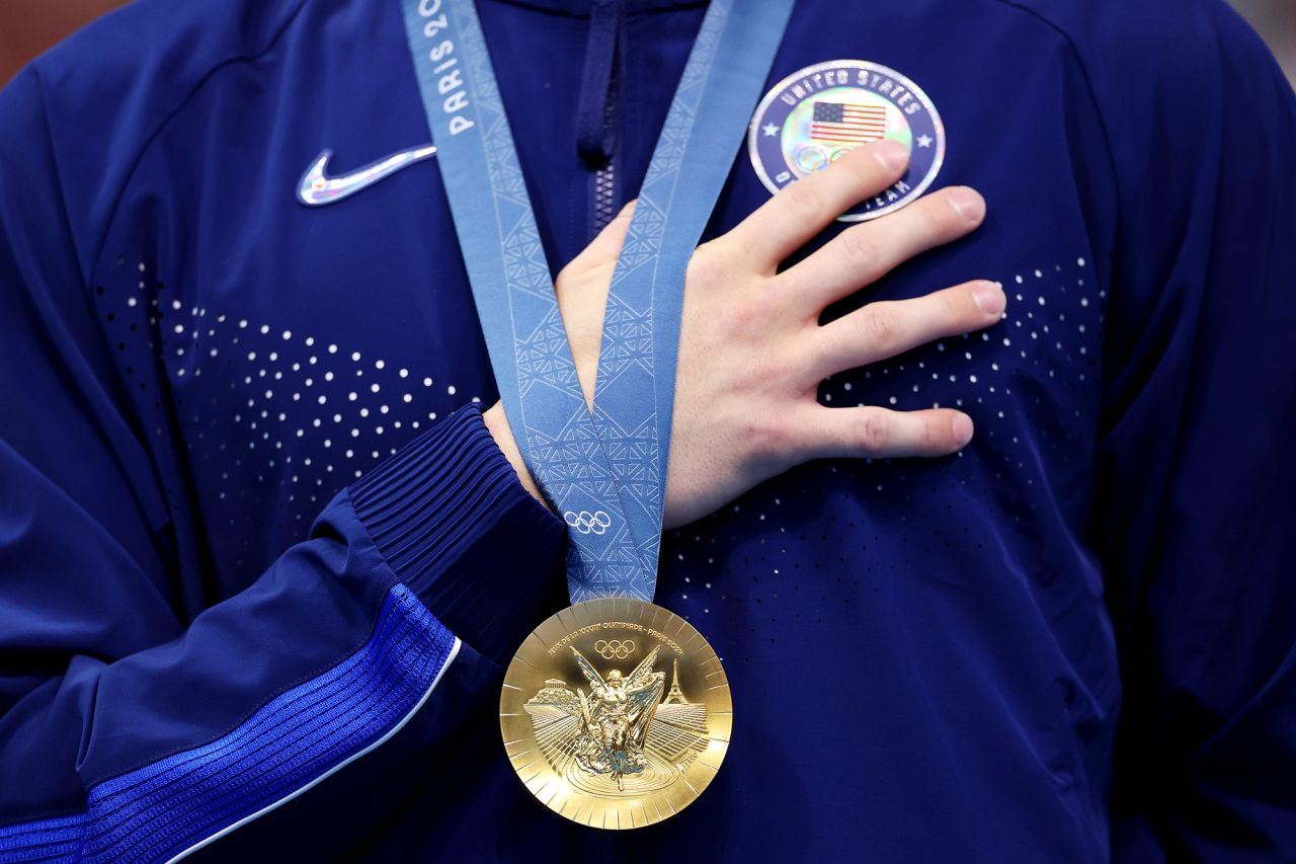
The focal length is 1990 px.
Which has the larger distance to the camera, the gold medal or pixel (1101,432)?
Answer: Ranking the gold medal and pixel (1101,432) by depth, the farther comes out as pixel (1101,432).
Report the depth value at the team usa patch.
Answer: Seen from the camera, the team usa patch lies at a depth of 79.3 centimeters.
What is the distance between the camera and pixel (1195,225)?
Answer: In camera coordinates, pixel (1195,225) has a depth of 79.3 centimeters.
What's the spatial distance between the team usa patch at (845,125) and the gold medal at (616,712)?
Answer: As the crow flies, the team usa patch at (845,125) to the gold medal at (616,712) is 25.4 centimeters.
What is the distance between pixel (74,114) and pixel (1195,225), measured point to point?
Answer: Measured point to point, pixel (74,114) and pixel (1195,225) are 45.9 centimeters apart.
